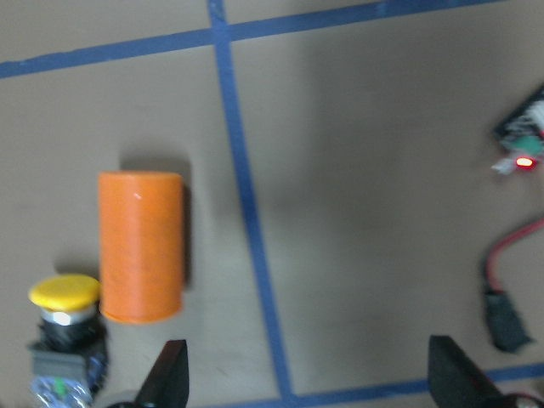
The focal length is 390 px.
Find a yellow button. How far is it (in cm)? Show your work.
Position in the image: (65, 292)
Opposite edges: (64, 274), (64, 311)
Apparent size = 311 - 274 = 37 px
Physical size ≈ 2.4 cm
Depth = focal length * physical size / apparent size = 390 * 2.4 / 37 = 25.3 cm
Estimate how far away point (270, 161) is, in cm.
23.7
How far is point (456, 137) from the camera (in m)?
0.233
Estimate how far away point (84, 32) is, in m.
0.229
